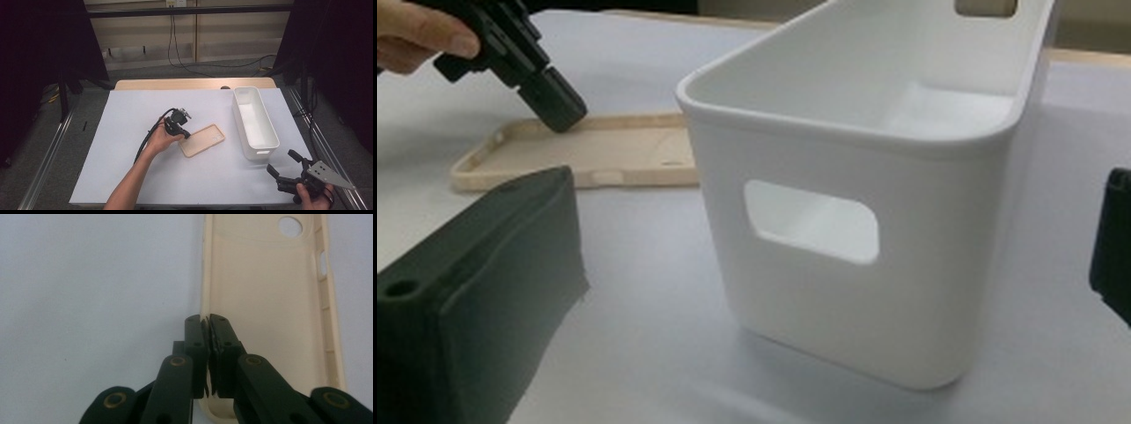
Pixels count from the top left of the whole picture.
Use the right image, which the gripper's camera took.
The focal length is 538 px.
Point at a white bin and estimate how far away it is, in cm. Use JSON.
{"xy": [880, 161], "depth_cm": 13.0}
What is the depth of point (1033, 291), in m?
0.215
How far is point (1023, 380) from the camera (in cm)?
17.9
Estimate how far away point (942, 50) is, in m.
0.377
